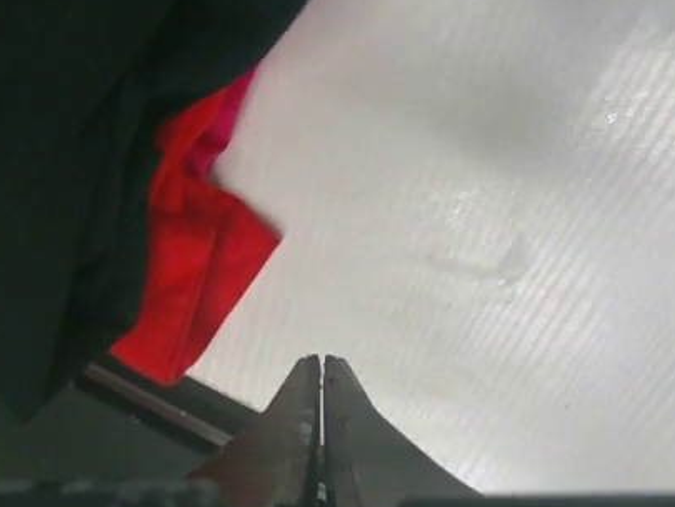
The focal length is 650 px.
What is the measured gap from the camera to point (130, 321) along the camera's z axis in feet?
0.789

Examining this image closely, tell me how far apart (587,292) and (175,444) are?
20.4cm

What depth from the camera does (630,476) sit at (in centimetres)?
25.1

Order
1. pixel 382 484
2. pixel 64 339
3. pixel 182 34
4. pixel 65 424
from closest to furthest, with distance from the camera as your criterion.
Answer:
pixel 382 484
pixel 182 34
pixel 64 339
pixel 65 424

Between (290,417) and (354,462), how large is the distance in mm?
21

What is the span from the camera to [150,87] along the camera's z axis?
169 millimetres

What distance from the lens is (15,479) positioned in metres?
0.356

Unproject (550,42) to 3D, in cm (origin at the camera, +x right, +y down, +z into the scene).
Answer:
(6.8, -6.7, 21.2)

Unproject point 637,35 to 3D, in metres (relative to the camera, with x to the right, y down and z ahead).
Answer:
(0.092, -0.066, 0.204)

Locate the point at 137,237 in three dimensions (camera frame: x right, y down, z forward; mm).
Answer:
(-68, -5, 220)

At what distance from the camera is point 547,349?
244 millimetres

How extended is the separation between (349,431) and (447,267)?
15.4 centimetres

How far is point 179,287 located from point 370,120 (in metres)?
0.097

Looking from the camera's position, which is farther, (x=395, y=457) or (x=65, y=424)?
(x=65, y=424)

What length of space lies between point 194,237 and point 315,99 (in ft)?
0.222

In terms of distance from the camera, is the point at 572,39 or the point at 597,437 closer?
the point at 572,39

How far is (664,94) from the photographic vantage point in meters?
0.207

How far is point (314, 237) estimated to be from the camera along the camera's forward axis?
258 mm

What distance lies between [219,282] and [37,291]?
8.3 cm

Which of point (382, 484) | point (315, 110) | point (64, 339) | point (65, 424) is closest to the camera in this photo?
point (382, 484)

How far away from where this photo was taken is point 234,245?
0.848 ft

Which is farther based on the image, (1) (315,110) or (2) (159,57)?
(1) (315,110)

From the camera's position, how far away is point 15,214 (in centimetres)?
18.5
